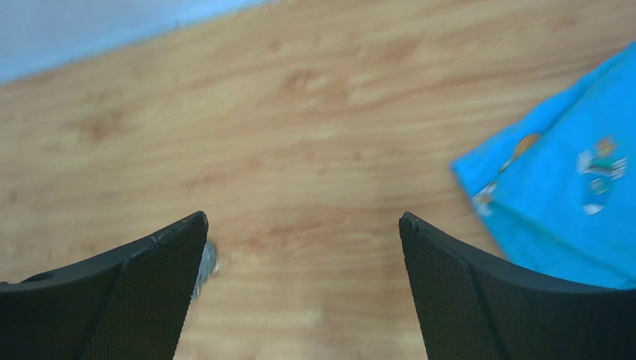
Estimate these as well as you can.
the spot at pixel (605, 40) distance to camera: 30 cm.
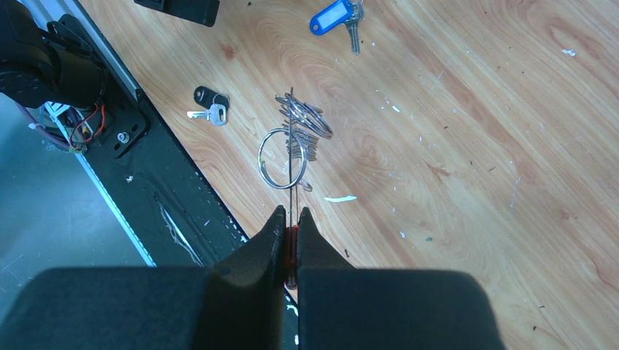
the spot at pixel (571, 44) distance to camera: 27 cm.
